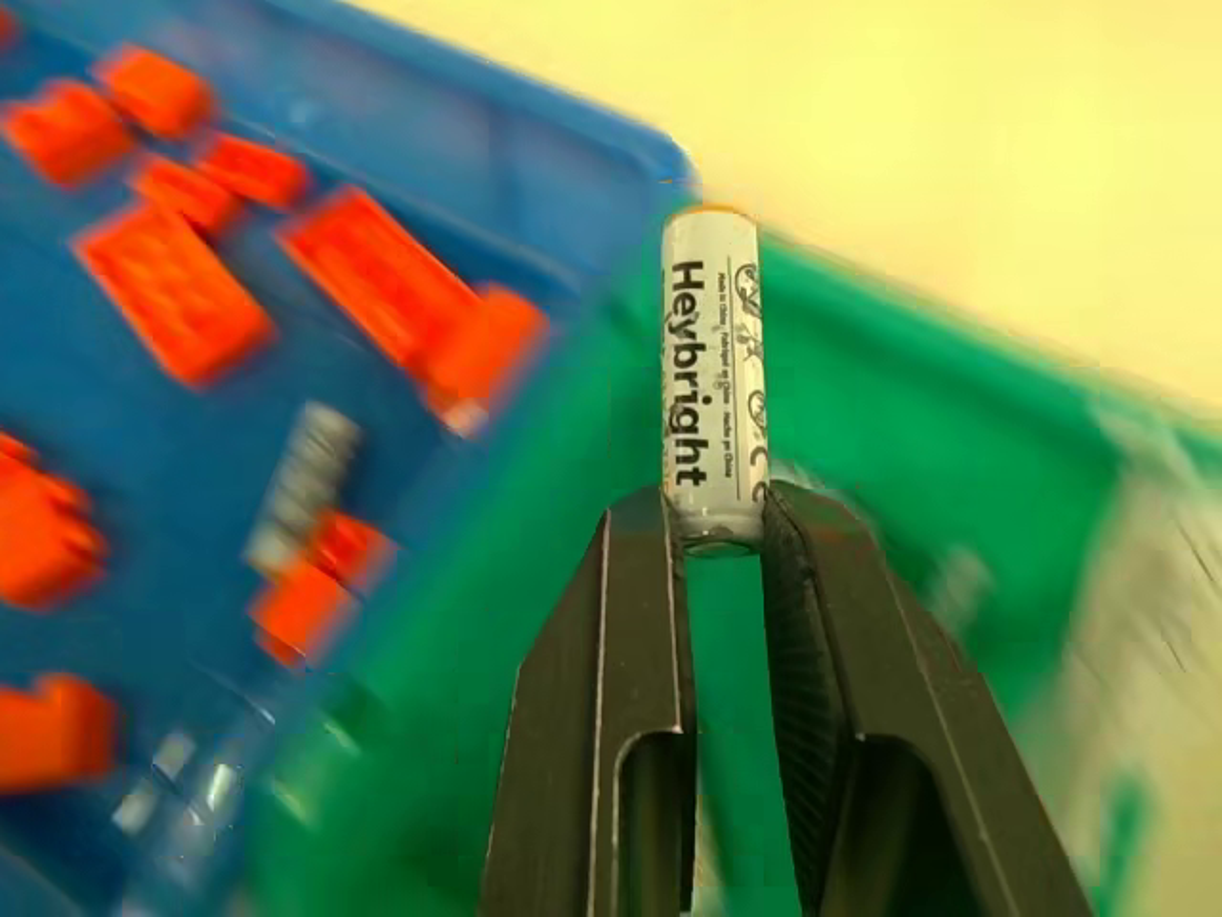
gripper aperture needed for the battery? 13 millimetres
